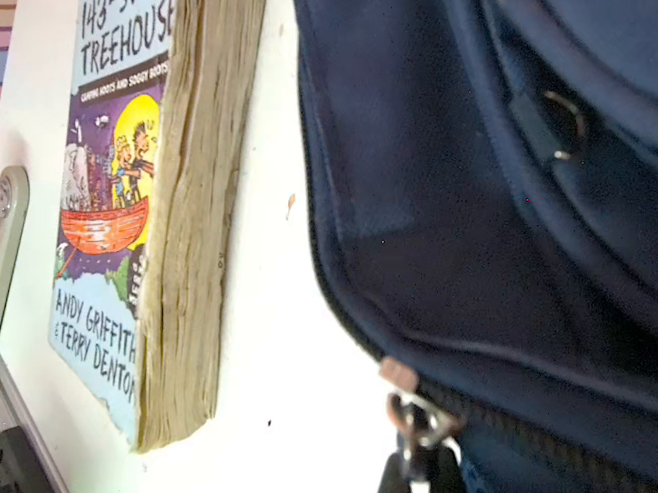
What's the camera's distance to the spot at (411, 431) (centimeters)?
It's about 8.8 cm away.

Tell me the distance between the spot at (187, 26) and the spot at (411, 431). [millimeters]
approx 164 mm

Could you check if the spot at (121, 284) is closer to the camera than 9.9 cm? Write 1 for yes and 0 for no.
0

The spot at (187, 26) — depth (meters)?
About 0.192 m from the camera.

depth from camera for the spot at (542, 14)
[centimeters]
Maybe 6.3 cm.

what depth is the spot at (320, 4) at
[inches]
4.1 in, roughly.

